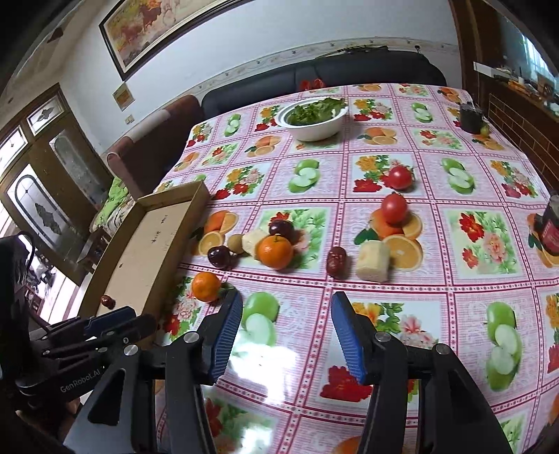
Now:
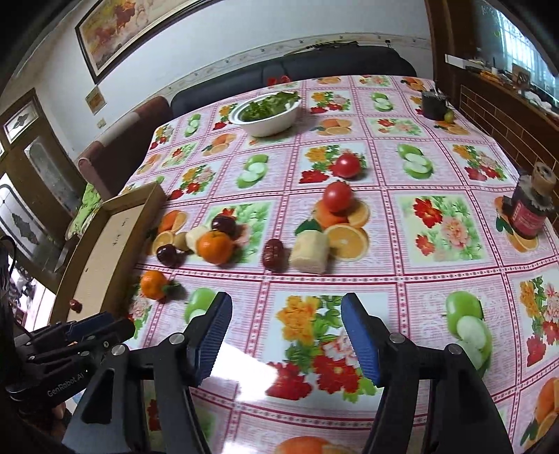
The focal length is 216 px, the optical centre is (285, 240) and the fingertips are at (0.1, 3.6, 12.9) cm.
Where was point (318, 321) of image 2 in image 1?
[380, 327]
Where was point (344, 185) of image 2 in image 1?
[400, 197]
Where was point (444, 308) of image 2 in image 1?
[485, 316]
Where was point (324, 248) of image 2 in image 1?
[386, 258]
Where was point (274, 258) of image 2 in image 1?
[339, 266]
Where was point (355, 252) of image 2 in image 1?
[411, 262]
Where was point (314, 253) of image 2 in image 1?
[379, 263]
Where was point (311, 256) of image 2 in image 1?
[376, 266]
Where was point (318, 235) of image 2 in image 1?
[381, 246]
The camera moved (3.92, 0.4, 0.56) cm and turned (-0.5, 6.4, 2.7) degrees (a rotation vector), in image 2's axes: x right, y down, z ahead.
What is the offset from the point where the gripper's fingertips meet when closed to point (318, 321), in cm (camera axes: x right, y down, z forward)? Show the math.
Match in image 1: (380, 327)
Lens distortion: too large to triangulate
Estimated depth ≈ 16.5 cm
Right of the camera ≈ 2.7 cm
Down from the camera ≈ 6.6 cm
Offset = (right, down, depth) - fingertips = (2.7, 6.6, 16.5) - (0.1, 3.6, 12.9) = (2.6, 3.0, 3.6) cm
Between the fingers? no
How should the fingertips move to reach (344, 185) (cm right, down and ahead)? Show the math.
Match in image 1: (400, 197)
Lens distortion: too large to triangulate
Estimated depth ≈ 21.8 cm
Right of the camera ≈ 6.3 cm
Down from the camera ≈ -5.9 cm
Offset = (right, down, depth) - fingertips = (6.3, -5.9, 21.8) - (0.1, 3.6, 12.9) = (6.2, -9.5, 8.9) cm
Between the fingers? no
